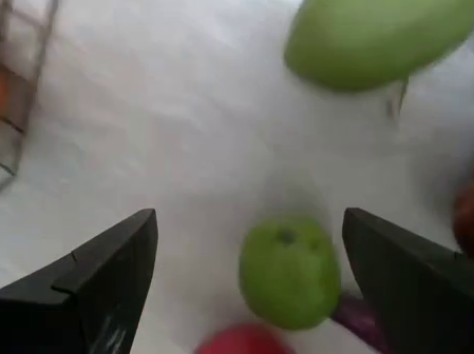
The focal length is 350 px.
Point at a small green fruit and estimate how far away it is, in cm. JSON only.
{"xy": [288, 273], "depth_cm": 13.2}
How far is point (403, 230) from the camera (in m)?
0.09
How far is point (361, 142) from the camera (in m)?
0.15
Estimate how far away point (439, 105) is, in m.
0.14
